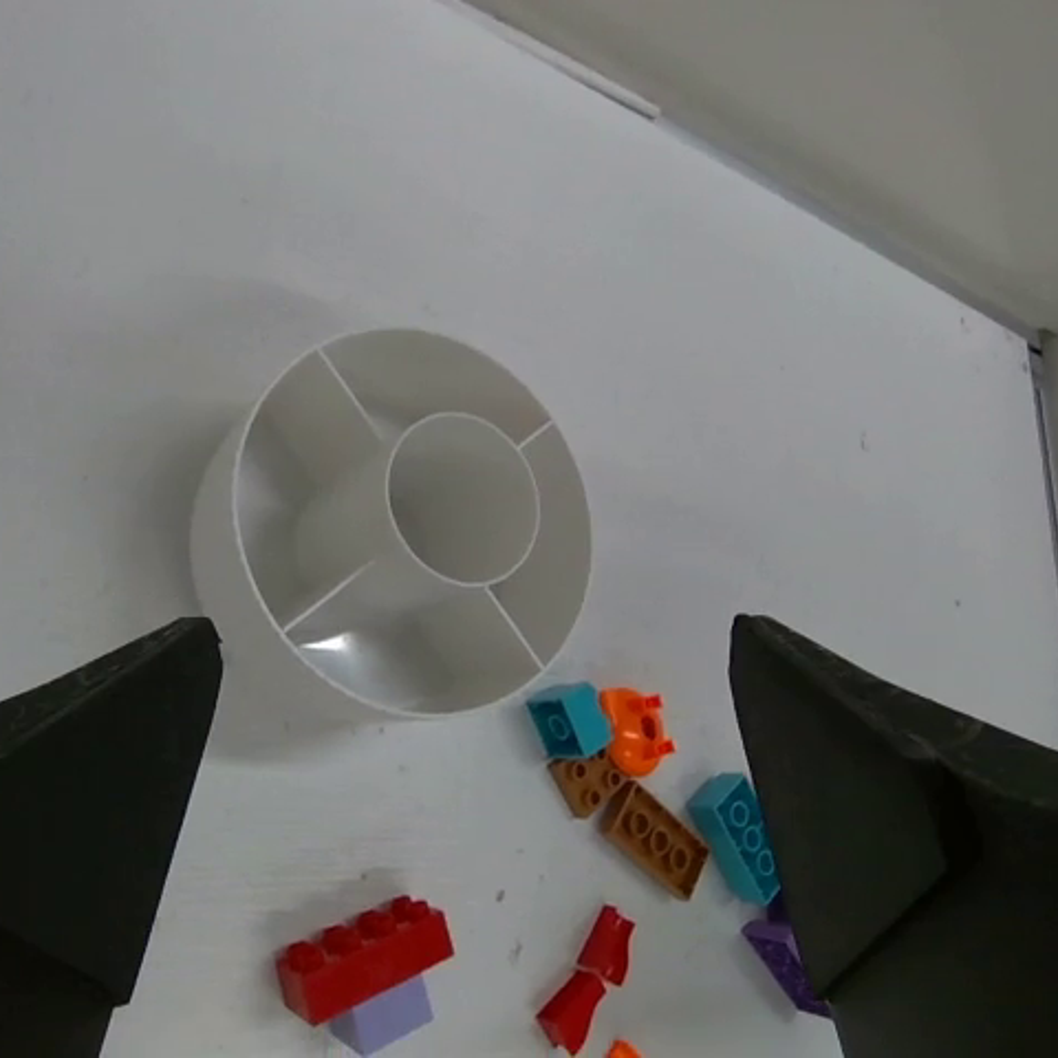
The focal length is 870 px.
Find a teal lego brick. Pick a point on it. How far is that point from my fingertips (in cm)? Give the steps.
Where the fingertips would meet: at (468, 635), depth: about 14.9 cm
Teal lego brick: at (724, 810), depth: about 46.7 cm
Ahead = object depth - fingertip depth = 46.7 - 14.9 = 31.8 cm
Right of the fingertips: about 12.6 cm
Down from the fingertips: about 13.0 cm
Straight-line distance = sqrt(ahead^2 + right^2 + down^2) = sqrt(31.8^2 + 12.6^2 + 13.0^2) = 36.6 cm
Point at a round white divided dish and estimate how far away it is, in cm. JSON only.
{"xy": [336, 594], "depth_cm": 31.1}
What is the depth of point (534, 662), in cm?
32.9
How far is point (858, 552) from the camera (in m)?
0.608
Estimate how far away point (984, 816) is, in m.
0.071
